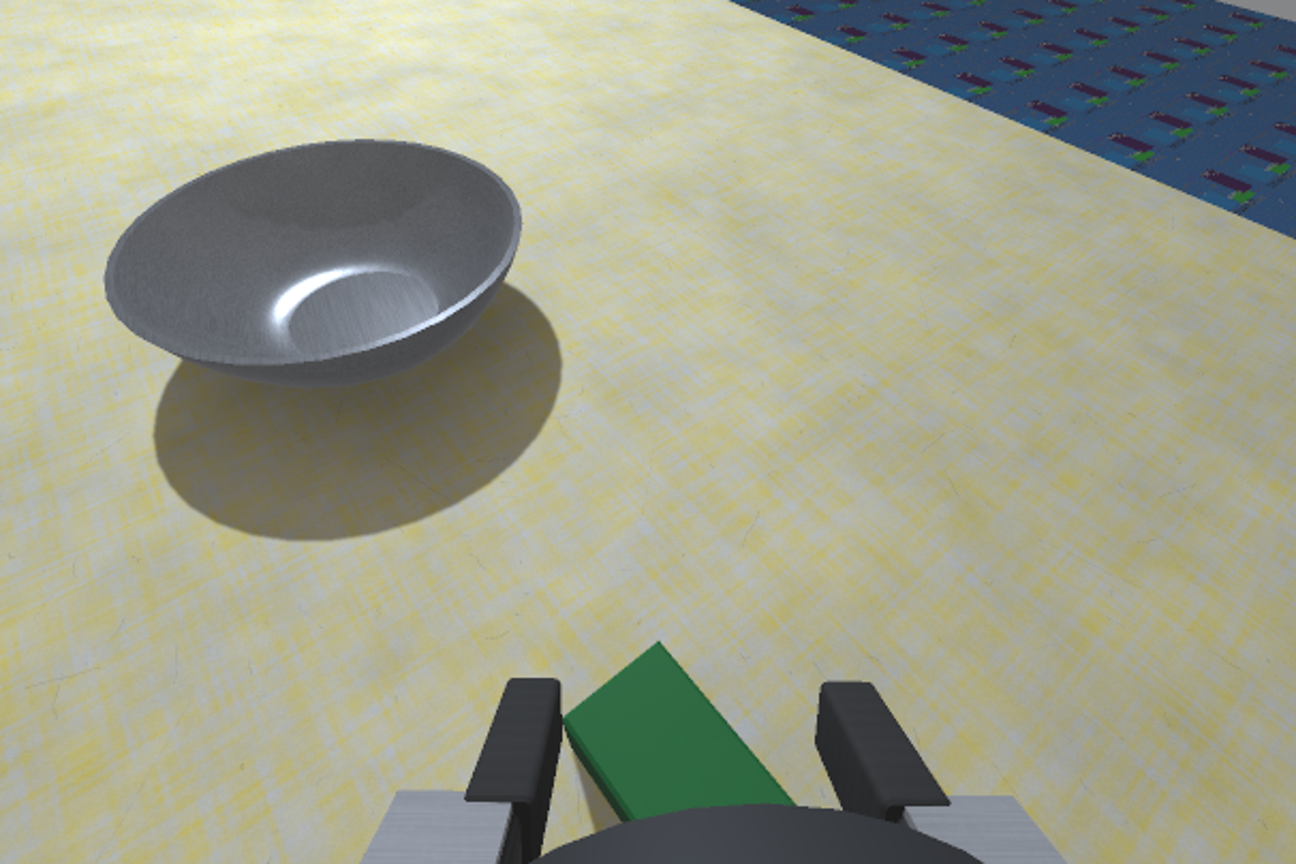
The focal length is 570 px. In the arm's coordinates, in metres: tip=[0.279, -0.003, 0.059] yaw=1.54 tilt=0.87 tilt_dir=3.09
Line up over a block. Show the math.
Block: at (664, 745)
Spot straight below the gripper: (675, 749)
Error right in the image ≈ -0.003 m
Error up in the image ≈ 0.001 m
Image right, in the arm's axes = (cos(yaw), sin(yaw)) = (cos(1.54), sin(1.54)) = (0.031, 1.000)
Image up, in the arm's axes = (-sin(yaw), cos(yaw)) = (-1.000, 0.031)
Move = error right × image right + error up × image up = -0.003 × (0.031, 1.000) + 0.001 × (-1.000, 0.031) = (-0.001, -0.003) m
New position = tip + move = (0.279, -0.003) + (-0.001, -0.003) = (0.278, -0.006) m
Distance to move = √((-0.001)² + (-0.003)²) = 0.003 m
Lined up before the move (within 0.02 m)? 0.003 < 0.02, so yes
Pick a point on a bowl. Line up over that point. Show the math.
Bowl: at (317, 261)
Spot straight below the gripper: (675, 749)
Error right in the image ≈ -0.163 m
Error up in the image ≈ 0.216 m
Image right, in the arm's axes = (cos(yaw), sin(yaw)) = (cos(1.54), sin(1.54)) = (0.031, 1.000)
Image up, in the arm's axes = (-sin(yaw), cos(yaw)) = (-1.000, 0.031)
Move = error right × image right + error up × image up = -0.163 × (0.031, 1.000) + 0.216 × (-1.000, 0.031) = (-0.221, -0.156) m
New position = tip + move = (0.279, -0.003) + (-0.221, -0.156) = (0.058, -0.159) m
Distance to move = √((-0.221)² + (-0.156)²) = 0.271 m
Lined up before the move (within 0.02 m)? 0.271 ≥ 0.02, so no
